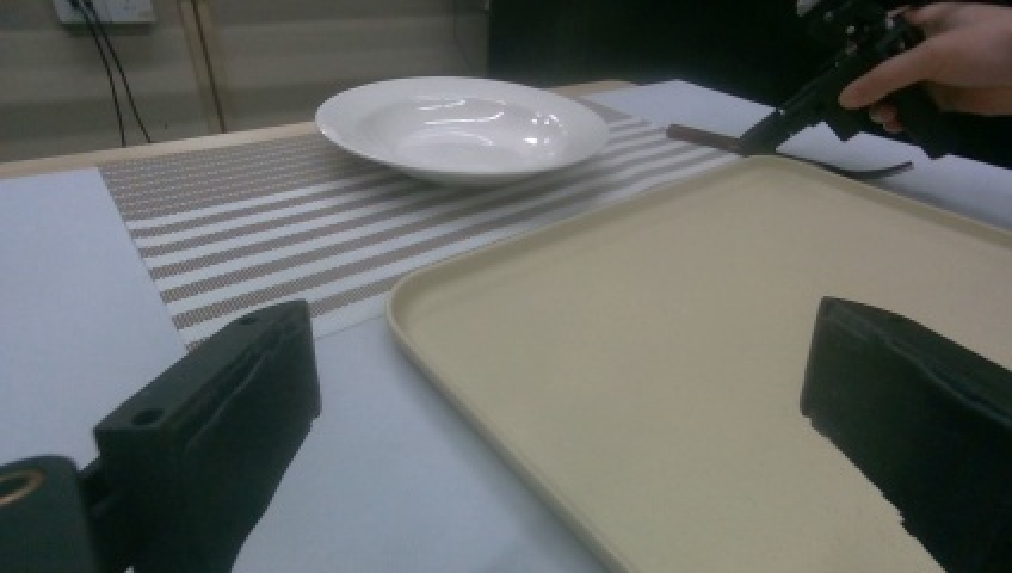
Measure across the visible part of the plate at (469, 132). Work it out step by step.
True size ≈ 20.1 cm
Edges: (321, 131), (607, 131)
Apparent size = 607 − 321 = 286 px
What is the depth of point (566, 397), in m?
0.203
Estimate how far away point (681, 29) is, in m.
1.047
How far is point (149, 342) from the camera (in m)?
0.214
